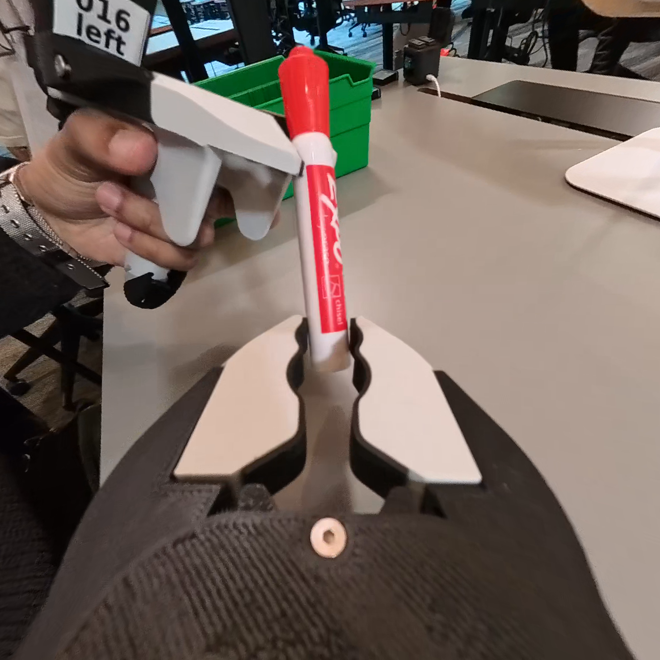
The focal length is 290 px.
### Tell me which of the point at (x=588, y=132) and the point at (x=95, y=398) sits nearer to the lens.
the point at (x=588, y=132)

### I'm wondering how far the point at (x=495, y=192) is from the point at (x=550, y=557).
34.8 cm

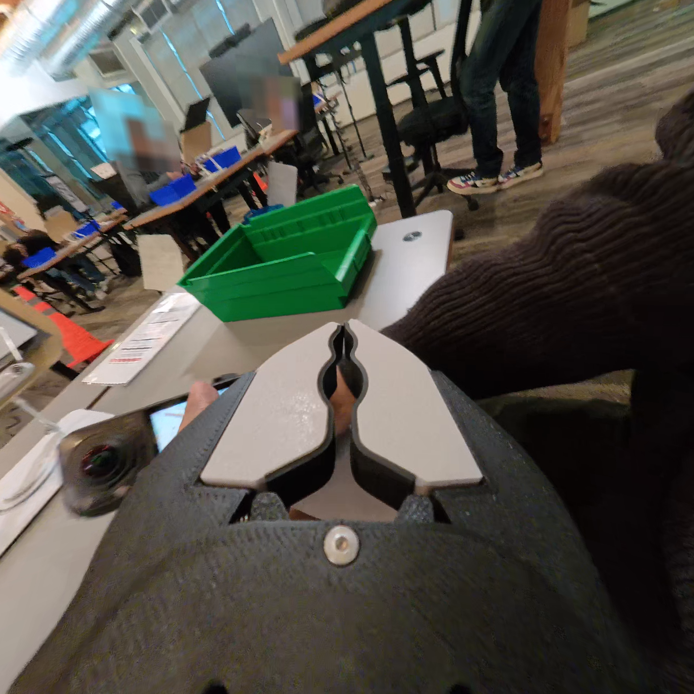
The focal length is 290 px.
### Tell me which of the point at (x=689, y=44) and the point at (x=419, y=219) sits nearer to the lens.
the point at (x=419, y=219)

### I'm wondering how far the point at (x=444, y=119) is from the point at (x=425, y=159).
46.4 cm

